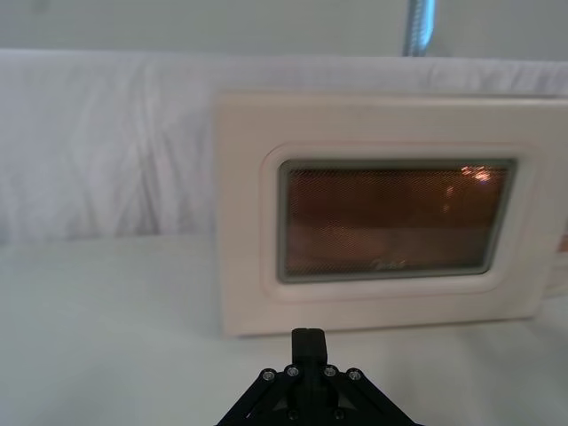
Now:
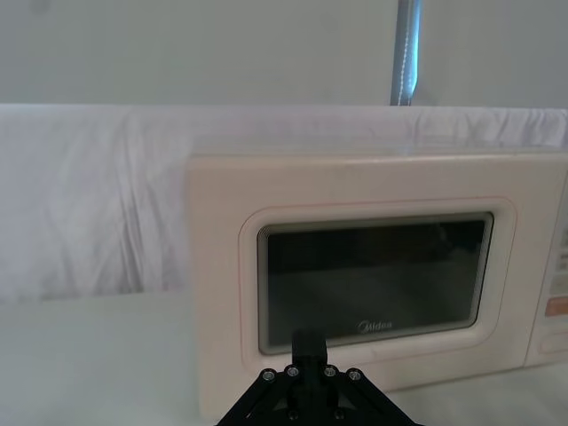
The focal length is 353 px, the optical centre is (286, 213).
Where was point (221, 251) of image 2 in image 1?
[247, 185]
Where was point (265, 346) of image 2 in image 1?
[284, 275]
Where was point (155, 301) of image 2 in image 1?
[175, 242]
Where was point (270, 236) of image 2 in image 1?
[290, 171]
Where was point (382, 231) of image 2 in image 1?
[393, 171]
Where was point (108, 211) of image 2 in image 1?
[127, 158]
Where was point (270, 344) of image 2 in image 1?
[289, 274]
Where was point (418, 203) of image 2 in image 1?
[429, 145]
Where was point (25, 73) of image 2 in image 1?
[34, 16]
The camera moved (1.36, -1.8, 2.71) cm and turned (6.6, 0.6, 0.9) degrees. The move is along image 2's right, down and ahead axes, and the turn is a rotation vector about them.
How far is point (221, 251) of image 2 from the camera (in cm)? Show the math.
Same point in image 1: (247, 185)
Lens distortion: small
Corrected for the turn = (247, 185) rotated by (-6.6, -0.6, -0.9) degrees = (243, 226)
Shift in y = 226 - 251 = -25 px
Pixels from centre = 226 - 213 = 13 px
Depth = (focal length × move down - pixels from centre × move ahead) / shift = (353 × (-1.8) - 13 × 2.71) / (-25) = (-635.4 - 35.23) / (-25) = -670.63 / (-25) = 26.8 cm
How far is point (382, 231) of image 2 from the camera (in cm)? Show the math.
Same point in image 1: (393, 171)
Lens distortion: small
Corrected for the turn = (393, 171) rotated by (-6.6, -0.6, -0.9) degrees = (388, 210)
Shift in y = 210 - 231 = -21 px
Pixels from centre = 210 - 213 = -3 px
Depth = (focal length × move down - pixels from centre × move ahead) / shift = (353 × (-1.8) - (-3) × 2.71) / (-21) = (-635.4 - (-8.13)) / (-21) = -627.27 / (-21) = 29.9 cm
